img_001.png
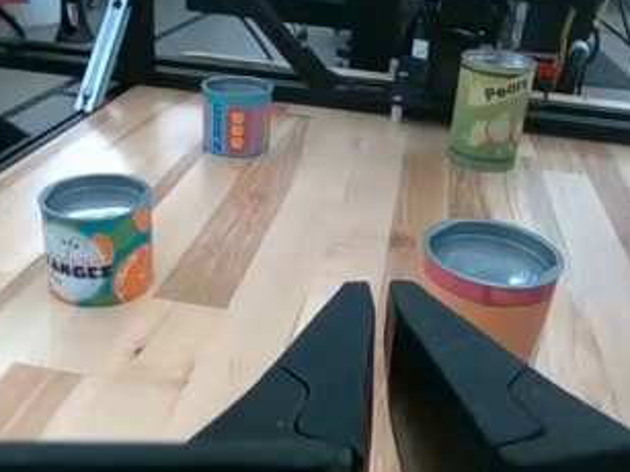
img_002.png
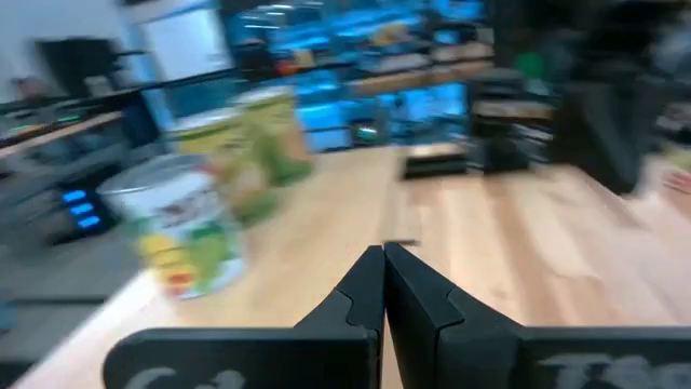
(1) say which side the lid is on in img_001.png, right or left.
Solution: Right
